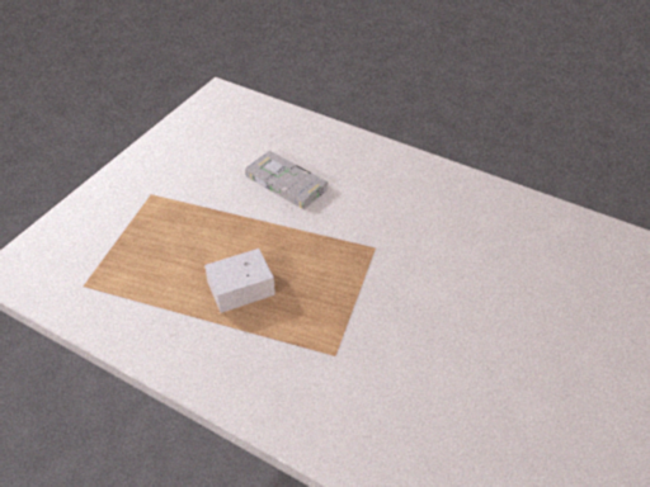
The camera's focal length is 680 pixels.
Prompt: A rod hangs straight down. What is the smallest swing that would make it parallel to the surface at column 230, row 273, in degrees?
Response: 90

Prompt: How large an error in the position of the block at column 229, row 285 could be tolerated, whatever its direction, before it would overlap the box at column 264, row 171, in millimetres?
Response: 140

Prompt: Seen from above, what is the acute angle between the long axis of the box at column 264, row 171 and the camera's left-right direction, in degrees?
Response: 39

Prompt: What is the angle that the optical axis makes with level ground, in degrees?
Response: 47

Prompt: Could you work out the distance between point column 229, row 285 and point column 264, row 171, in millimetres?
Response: 272

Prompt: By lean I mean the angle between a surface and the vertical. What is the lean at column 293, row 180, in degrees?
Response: 90

